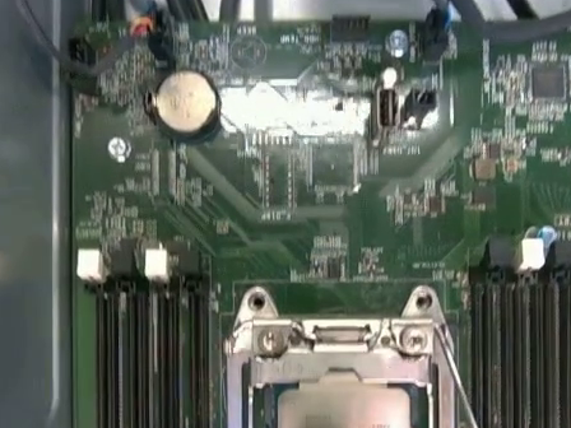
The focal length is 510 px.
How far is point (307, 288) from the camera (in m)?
0.170
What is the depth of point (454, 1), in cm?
14.4
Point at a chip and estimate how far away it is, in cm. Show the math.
Location: (547, 75)
Opposite edges: (549, 64), (549, 98)
Apparent span = 98 − 64 = 34 px
True span ≈ 1.2 cm
Distance from the camera = focal length × true span / apparent span = 510 × 1.2 / 34 = 18.0 cm
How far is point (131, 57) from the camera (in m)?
0.171
